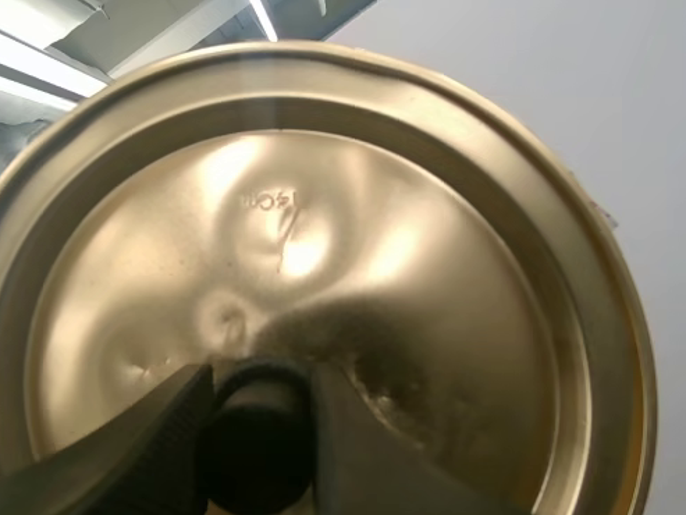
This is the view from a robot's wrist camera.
Of the spot at pixel (682, 347) and the spot at pixel (95, 43), which has the smaller depth? -> the spot at pixel (682, 347)
What's the distance from my viewpoint to the spot at pixel (610, 139)? Write numbers in words. -> forty-eight centimetres
Pick the nearer of the spot at pixel (668, 149) and the spot at pixel (127, 52). -> the spot at pixel (668, 149)
How far from the camera would you say the spot at pixel (521, 14) is? Write numbers in words. -> fifty-two centimetres
Distance from the spot at pixel (682, 347) to the spot at pixel (668, 149)? Write numbers in words. -> seventeen centimetres
How far apart, point to point, are the spot at pixel (95, 43) and the spot at pixel (127, 52)? Write numbers in words. -> twenty-one centimetres
The spot at pixel (88, 32) — depth? Write numbers in words. -> two hundred seventy-seven centimetres
